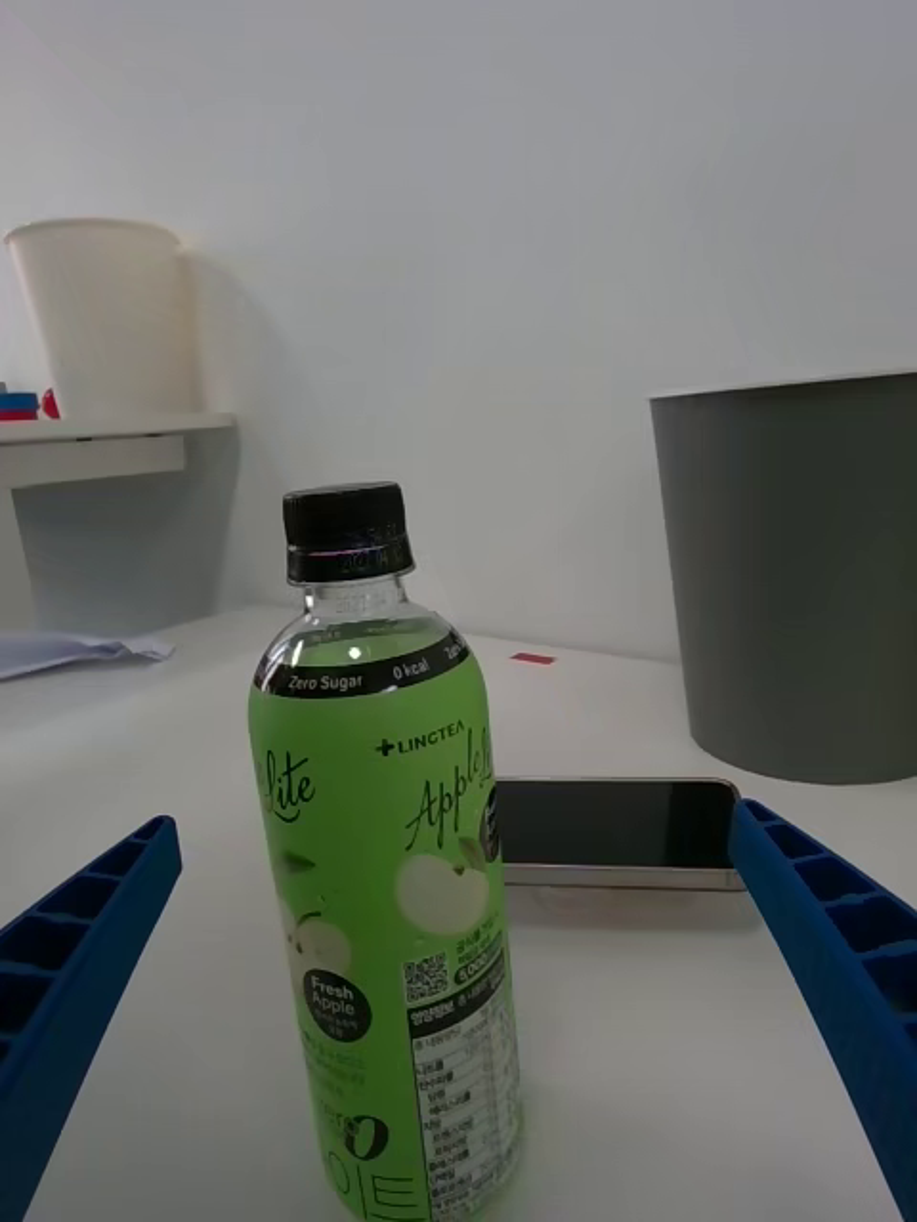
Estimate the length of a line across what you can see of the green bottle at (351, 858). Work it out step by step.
Actual span ≈ 5.9 cm
Edge pixels: (271, 866), (499, 844)
Span in the image = √((499 - 271)² + (866 - 844)²) = 229 px
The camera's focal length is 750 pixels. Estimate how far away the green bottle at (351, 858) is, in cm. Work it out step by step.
Depth = focal length × actual span / span in the image = 750 × 5.9 / 229 = 19.3 cm
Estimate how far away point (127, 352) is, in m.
0.907
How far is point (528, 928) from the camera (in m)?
0.335
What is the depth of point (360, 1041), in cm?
19.0
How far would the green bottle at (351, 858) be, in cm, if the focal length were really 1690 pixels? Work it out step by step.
Depth = focal length × actual span / span in the image = 1690 × 5.9 / 229 = 43.5 cm
